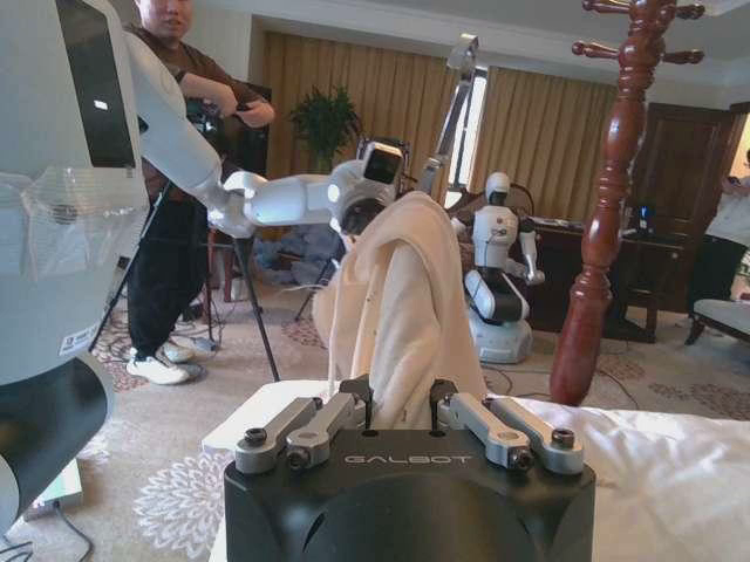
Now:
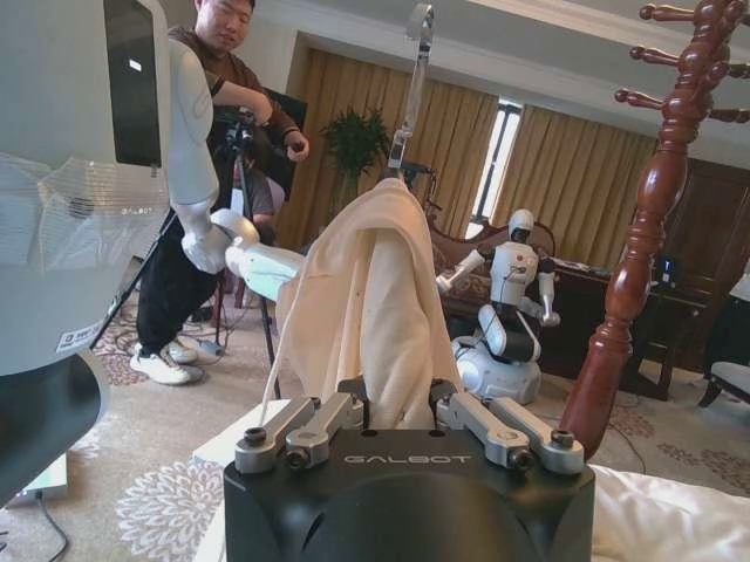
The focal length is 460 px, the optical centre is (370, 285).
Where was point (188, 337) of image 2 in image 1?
[181, 337]
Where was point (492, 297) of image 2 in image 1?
[477, 263]
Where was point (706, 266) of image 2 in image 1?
[681, 208]
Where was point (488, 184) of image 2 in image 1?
[461, 150]
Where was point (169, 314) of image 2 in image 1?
[159, 315]
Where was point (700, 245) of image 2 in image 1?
[673, 188]
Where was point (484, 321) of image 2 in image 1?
[471, 286]
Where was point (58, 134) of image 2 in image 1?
[33, 145]
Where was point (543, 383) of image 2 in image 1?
[534, 340]
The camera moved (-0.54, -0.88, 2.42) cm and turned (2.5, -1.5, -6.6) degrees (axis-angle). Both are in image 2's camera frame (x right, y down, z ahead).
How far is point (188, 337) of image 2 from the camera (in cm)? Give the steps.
In image 1: (181, 337)
Lens distortion: small
Without the rotation = (181, 337) rotated by (-2.5, 1.5, 6.6) degrees = (188, 335)
Shift in y = 335 - 337 = -2 px, too small to triangulate
Estimated depth ~ 248.7 cm
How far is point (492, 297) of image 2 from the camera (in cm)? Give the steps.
In image 1: (477, 263)
Lens distortion: small
Without the rotation = (477, 263) rotated by (-2.5, 1.5, 6.6) degrees = (490, 296)
Shift in x = 490 - 492 = -2 px, too small to triangulate
Estimated depth ~ 300.1 cm
